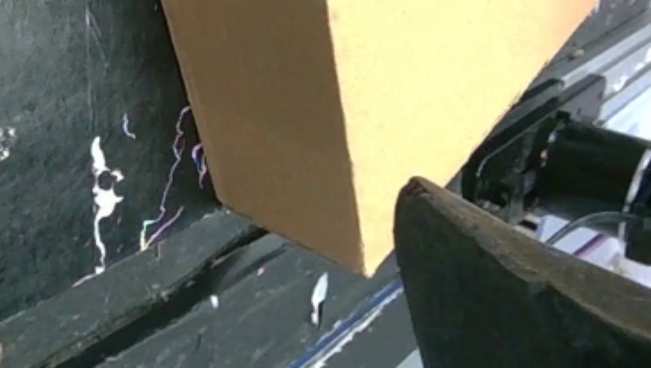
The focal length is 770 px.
Prompt: Where along the depth axis is the spot at pixel <168, 150>, counting from the camera?
Response: 237 mm or so.

Prompt: What is the distance between the camera and the spot at pixel <264, 104>?
Response: Estimated at 210 mm.

Prompt: the spot at pixel <420, 77> further from lens than the spot at pixel <465, 180>
Yes or no?
Response: no

Prompt: How far into the scene is the spot at pixel <436, 43>, counting from the camera?
Response: It's roughly 221 mm from the lens.

